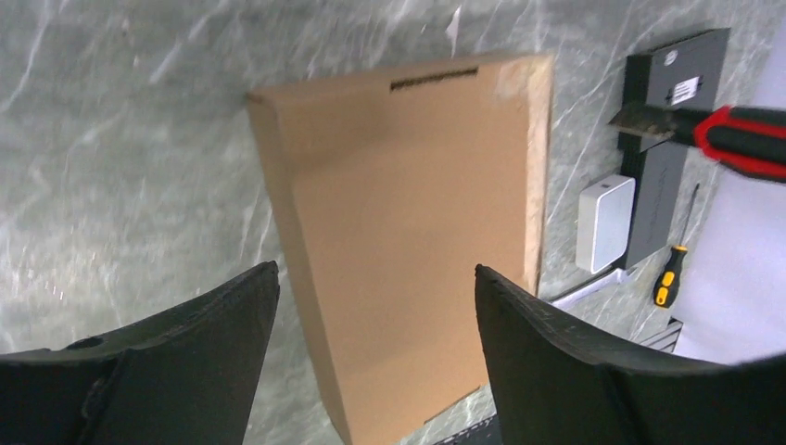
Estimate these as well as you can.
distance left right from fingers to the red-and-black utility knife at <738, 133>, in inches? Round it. Approximately 7 in to the right.
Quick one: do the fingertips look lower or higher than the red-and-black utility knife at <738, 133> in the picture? In the picture, the fingertips appear lower than the red-and-black utility knife at <738, 133>.
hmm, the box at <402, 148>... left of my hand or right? Right, I think.
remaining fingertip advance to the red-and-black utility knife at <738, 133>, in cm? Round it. Approximately 8 cm.
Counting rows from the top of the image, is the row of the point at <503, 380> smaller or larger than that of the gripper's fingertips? The row number is larger for the point at <503, 380>.
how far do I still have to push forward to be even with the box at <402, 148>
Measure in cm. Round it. Estimated 9 cm.
